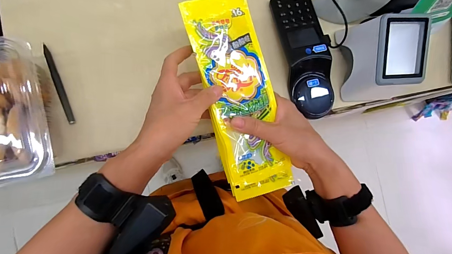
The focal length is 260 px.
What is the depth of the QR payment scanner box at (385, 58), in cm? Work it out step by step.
Opposite edges: (341, 50), (428, 50)
True span parallel to the image plane ≈ 14.3 cm
Apparent span = 428 - 341 = 87 px
Depth = focal length · true span / apparent span = 260 · 14.3 / 87 = 42.7 cm
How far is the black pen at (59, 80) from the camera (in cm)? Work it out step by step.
Opposite edges: (43, 44), (73, 124)
True span parallel to the image plane ≈ 13.1 cm
Apparent span = √((73 - 43)² + (124 - 44)²) = 85 px
Depth = focal length · true span / apparent span = 260 · 13.1 / 85 = 40.1 cm
